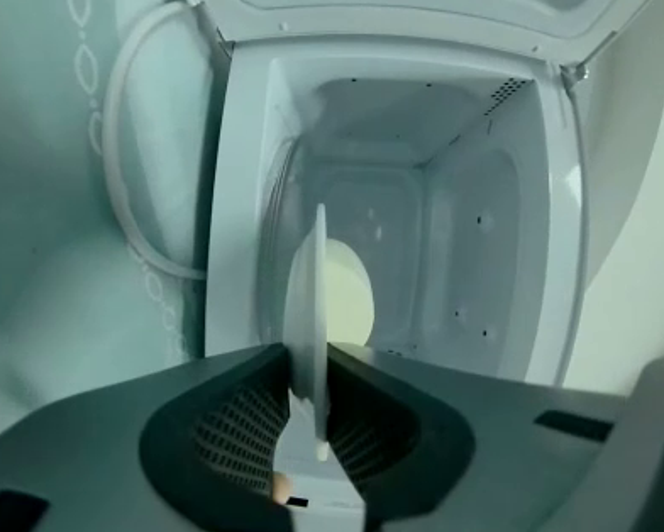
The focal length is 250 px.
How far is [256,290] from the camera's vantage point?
0.489ft

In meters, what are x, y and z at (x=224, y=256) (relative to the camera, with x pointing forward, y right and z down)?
(0.143, -0.063, -0.004)

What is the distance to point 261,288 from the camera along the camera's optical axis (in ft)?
0.495

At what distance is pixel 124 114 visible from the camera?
2.96 inches

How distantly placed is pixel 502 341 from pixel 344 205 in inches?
11.41

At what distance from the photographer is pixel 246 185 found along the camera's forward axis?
0.454ft

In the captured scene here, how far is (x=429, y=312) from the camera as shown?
1.276ft

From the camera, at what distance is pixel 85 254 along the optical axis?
73 millimetres

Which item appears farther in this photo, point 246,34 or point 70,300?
point 246,34

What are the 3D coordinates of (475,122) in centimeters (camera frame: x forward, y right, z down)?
(20.5, 14.0, -12.9)

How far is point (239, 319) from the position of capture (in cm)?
14.9

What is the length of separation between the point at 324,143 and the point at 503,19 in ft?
0.839

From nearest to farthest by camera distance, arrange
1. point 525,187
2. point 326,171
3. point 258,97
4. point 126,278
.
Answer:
point 126,278 < point 258,97 < point 525,187 < point 326,171

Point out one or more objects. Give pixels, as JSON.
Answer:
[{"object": "food", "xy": [346, 295]}, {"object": "plate", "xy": [312, 295]}]

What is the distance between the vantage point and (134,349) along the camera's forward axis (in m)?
0.106

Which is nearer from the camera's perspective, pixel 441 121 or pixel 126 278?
pixel 126 278

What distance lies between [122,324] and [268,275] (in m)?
0.084

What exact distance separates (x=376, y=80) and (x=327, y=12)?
0.068 m
